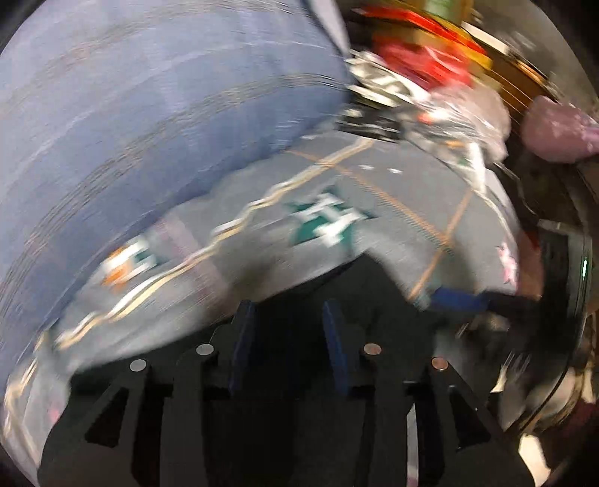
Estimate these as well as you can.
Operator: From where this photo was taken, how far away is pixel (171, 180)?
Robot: Its depth is about 0.262 meters.
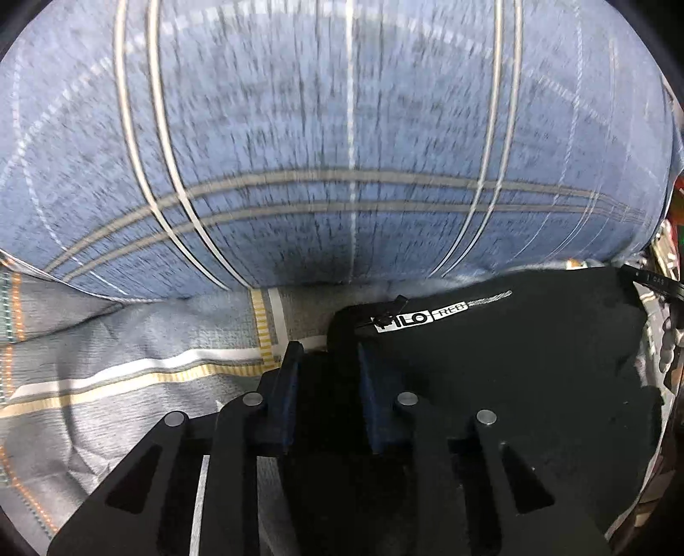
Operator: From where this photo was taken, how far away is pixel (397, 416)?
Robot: Its depth is about 0.067 meters.
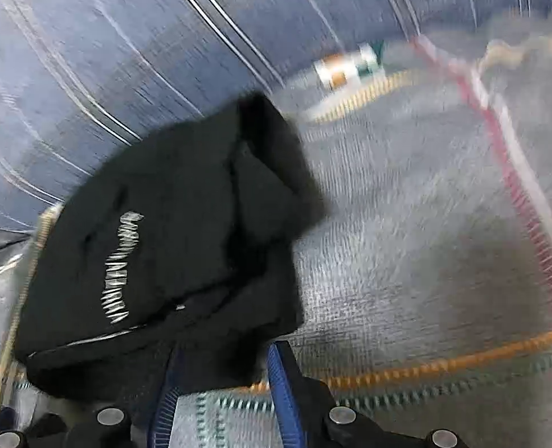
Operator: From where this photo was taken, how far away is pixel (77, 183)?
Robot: Its depth is about 0.367 meters.
